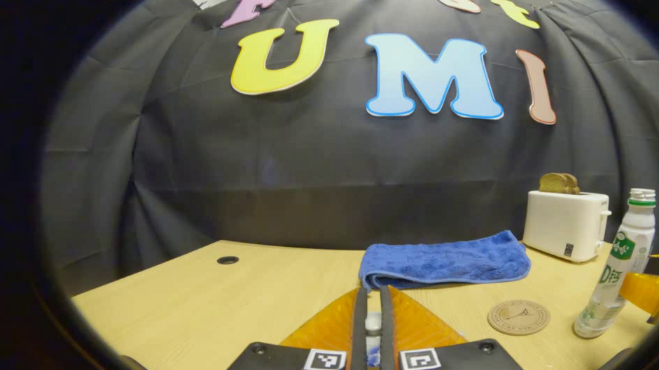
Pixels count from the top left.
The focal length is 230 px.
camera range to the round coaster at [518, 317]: 6.6 inches.
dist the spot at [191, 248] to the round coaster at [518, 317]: 37.5 inches.
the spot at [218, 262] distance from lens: 20.4 inches.
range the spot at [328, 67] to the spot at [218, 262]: 26.6 inches.
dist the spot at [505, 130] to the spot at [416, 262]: 18.8 inches.
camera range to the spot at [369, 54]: 22.1 inches.
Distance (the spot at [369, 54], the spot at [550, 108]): 24.5 inches.
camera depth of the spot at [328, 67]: 22.9 inches.
